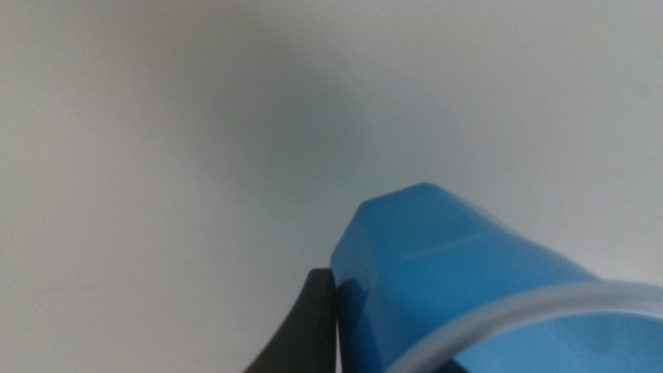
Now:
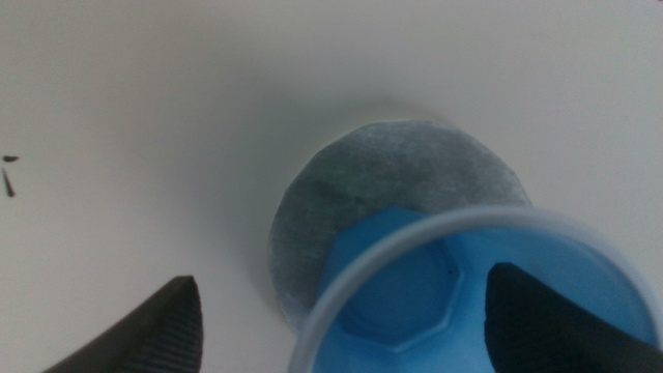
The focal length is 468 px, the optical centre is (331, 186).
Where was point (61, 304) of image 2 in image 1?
out of view
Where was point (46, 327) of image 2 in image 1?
out of view
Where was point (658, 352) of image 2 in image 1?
on the gripper
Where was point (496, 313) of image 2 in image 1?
on the gripper
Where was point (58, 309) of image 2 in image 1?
out of view
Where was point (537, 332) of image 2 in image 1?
on the gripper
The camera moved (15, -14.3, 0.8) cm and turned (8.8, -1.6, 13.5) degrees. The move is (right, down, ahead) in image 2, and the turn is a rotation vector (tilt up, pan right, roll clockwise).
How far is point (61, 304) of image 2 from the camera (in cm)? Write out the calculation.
Match in image 1: out of view, so can't triangulate
Estimated depth ≈ 15.5 cm
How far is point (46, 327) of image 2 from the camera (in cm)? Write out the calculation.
Match in image 1: out of view, so can't triangulate
Estimated depth ≈ 15.5 cm
